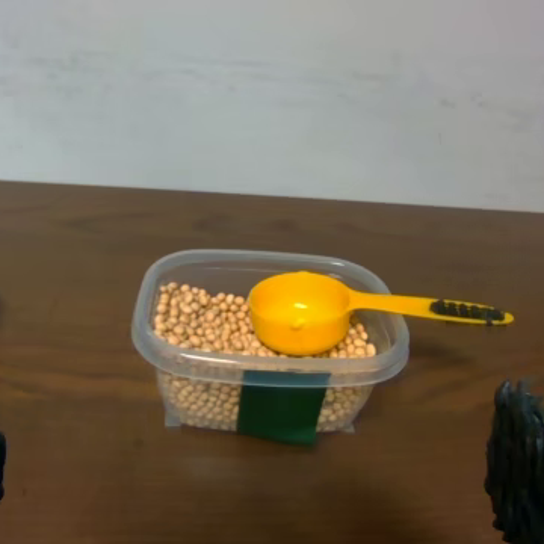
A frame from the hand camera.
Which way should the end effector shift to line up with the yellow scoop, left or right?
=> That's right.
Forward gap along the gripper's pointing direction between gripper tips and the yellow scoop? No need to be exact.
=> 19 centimetres from the fingertips.
